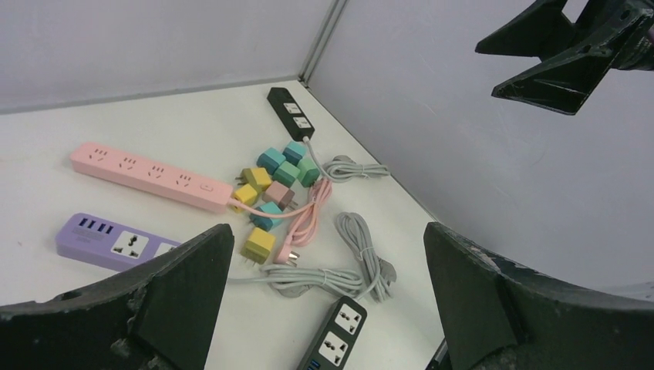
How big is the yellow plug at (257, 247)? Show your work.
Physical size ≈ 4.8 cm
Edge pixels: (251, 259), (266, 232)
Size in the image = √((266 - 251)² + (259 - 232)²) = 31 px
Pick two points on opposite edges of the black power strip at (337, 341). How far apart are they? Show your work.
Physical size ≈ 5.5 cm
Edge pixels: (318, 331), (352, 349)
Size in the image = √((352 - 318)² + (349 - 331)²) = 38 px
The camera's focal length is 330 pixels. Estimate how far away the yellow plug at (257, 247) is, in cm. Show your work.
Depth = focal length · physical size / size in the image = 330 · 4.8 / 31 = 51.1 cm
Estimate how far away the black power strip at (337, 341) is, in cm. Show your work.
Depth = focal length · physical size / size in the image = 330 · 5.5 / 38 = 47.8 cm
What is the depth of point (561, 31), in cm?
36.1
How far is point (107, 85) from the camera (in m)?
0.604
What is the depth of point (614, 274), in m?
0.688
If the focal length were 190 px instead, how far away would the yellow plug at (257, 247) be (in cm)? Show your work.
Depth = focal length · physical size / size in the image = 190 · 4.8 / 31 = 29.4 cm
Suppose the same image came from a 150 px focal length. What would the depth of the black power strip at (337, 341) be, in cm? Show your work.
Depth = focal length · physical size / size in the image = 150 · 5.5 / 38 = 21.7 cm
